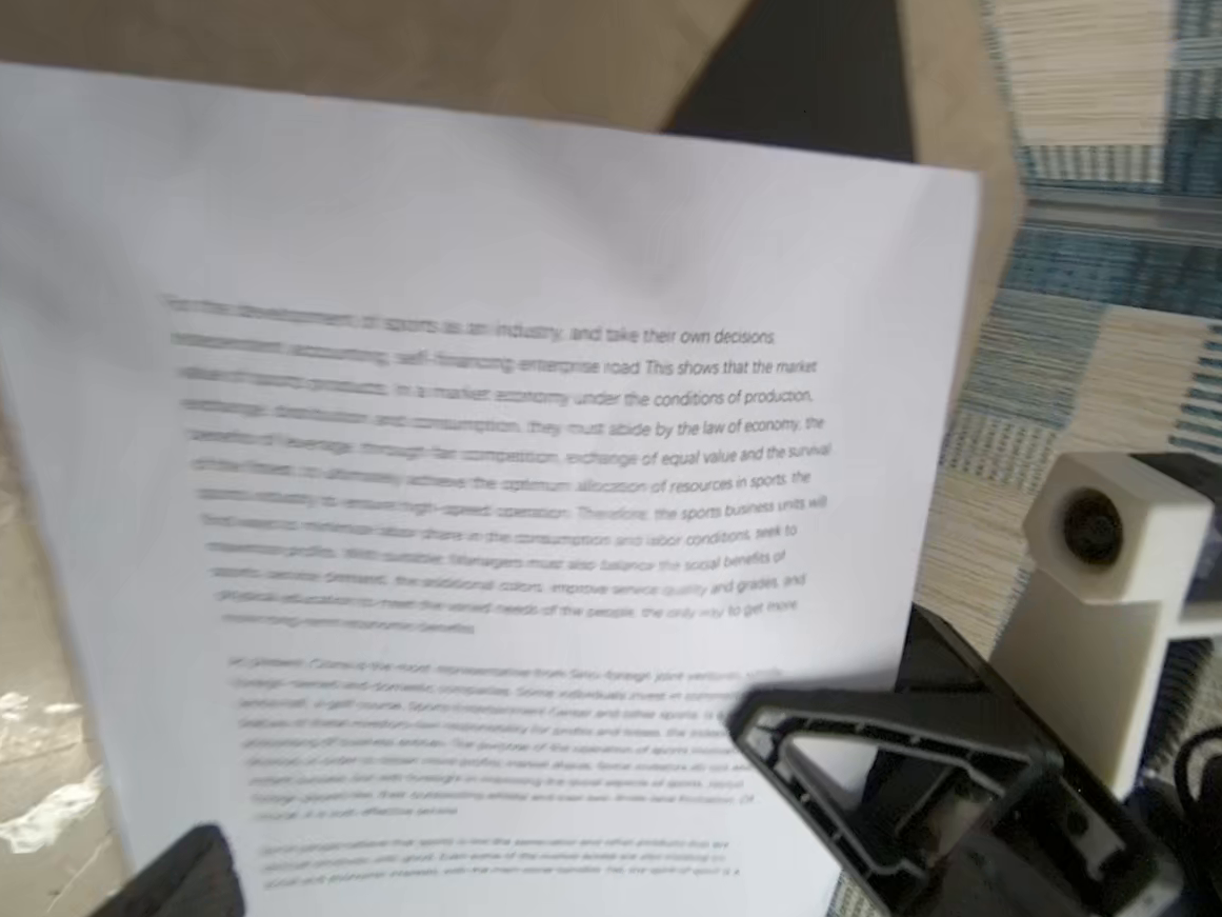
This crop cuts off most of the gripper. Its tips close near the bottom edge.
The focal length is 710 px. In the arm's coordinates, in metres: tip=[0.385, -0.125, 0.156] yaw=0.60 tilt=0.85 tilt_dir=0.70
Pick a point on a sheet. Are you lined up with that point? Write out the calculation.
Sheet: pixel (504, 515)
Where the gripper would land if lowered straight down: (208, 561)
Gap right in the picture: about 0.052 m
Gap up in the picture: about 0.008 m
Picture right, in the arm's axes = (cos(yaw), sin(yaw)) = (cos(0.60), sin(0.60)) = (0.825, 0.565)
Picture up, in the arm's axes = (-sin(yaw), cos(yaw)) = (-0.565, 0.825)
Move = gap right * picture right + gap up * picture up = 0.052 * (0.825, 0.565) + 0.008 * (-0.565, 0.825) = (0.038, 0.036) m
New position = tip + move = (0.385, -0.125) + (0.038, 0.036) = (0.423, -0.089) m
Distance to move = sqrt(0.038^2 + 0.036^2) = 0.052 m
Lined up (within 0.02 m)? 0.052 >= 0.02, so no
